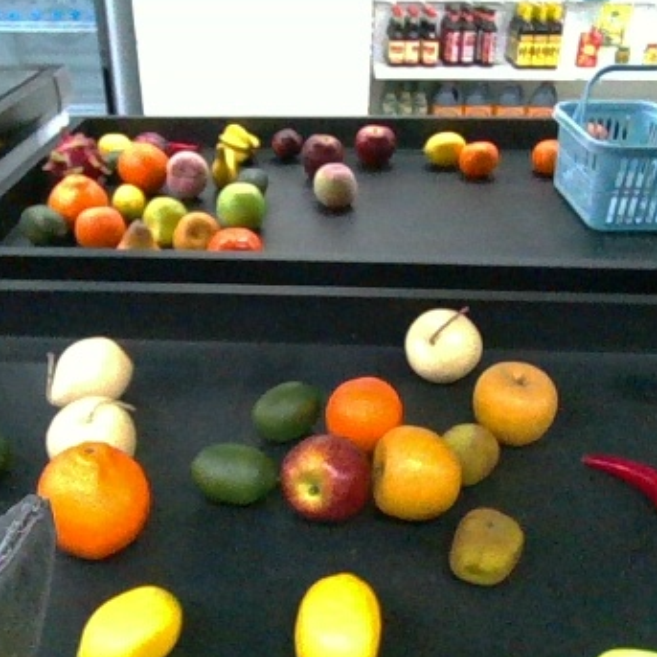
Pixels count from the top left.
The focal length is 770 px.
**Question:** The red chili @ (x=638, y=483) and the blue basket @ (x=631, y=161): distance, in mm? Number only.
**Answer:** 755

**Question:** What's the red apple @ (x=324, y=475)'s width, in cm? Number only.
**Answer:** 8.0

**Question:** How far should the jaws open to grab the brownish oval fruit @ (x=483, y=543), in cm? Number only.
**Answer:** 5.5

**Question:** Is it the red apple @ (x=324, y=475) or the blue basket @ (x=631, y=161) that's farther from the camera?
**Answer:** blue basket

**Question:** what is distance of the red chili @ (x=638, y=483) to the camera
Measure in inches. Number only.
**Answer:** 29.3

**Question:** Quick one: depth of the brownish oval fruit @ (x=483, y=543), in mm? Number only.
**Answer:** 635

